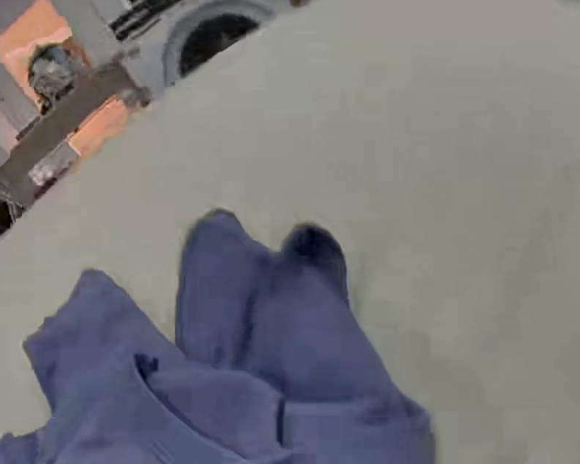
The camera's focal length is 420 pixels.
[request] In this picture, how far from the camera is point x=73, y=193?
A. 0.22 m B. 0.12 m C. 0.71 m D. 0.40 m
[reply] C
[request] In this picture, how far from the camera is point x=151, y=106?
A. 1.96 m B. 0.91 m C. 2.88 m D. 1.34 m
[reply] B
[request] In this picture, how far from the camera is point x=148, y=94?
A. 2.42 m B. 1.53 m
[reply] B
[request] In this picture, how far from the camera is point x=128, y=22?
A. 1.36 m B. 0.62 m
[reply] A
